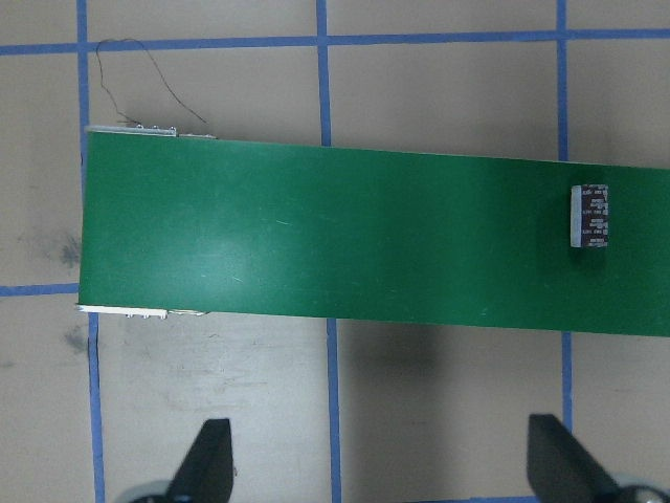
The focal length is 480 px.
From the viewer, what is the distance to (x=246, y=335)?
1.626 ft

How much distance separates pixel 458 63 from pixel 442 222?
0.606ft

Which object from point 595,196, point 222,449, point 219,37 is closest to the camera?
point 222,449

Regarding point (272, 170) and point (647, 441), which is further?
point (647, 441)

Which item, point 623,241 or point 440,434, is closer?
point 623,241

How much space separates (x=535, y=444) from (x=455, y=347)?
0.368 metres

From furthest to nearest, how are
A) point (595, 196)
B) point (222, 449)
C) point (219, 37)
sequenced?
1. point (219, 37)
2. point (595, 196)
3. point (222, 449)

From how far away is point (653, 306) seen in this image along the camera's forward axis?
431 mm

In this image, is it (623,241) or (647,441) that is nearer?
(623,241)

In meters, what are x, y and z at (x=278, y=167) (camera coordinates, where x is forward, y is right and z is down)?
(0.424, -0.053, -0.073)

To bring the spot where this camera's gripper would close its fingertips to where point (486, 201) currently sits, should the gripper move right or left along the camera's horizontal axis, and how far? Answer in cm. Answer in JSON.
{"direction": "right", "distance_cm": 11.7}

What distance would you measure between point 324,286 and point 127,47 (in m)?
0.319

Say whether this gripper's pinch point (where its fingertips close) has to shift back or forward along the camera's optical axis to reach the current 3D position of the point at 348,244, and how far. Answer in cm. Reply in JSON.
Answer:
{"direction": "forward", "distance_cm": 26.3}

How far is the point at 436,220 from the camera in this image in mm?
425

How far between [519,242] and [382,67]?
0.224m

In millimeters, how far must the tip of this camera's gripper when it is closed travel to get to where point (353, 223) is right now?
276

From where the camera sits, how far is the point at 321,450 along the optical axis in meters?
0.498

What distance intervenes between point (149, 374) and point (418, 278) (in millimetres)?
291

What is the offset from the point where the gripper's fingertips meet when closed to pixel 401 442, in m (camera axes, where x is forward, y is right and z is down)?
(0.339, 0.052, 0.140)

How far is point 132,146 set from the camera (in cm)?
42.0

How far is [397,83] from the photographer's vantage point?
49.6 centimetres

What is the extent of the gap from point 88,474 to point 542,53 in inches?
25.03

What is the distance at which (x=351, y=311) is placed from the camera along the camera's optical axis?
0.422m

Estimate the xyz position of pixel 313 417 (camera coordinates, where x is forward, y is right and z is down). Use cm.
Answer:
(49.8, -2.7, 17.1)

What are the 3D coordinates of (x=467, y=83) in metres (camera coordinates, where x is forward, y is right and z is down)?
(0.498, 0.131, -0.172)

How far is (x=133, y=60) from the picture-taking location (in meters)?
0.491

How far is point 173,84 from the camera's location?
492 millimetres
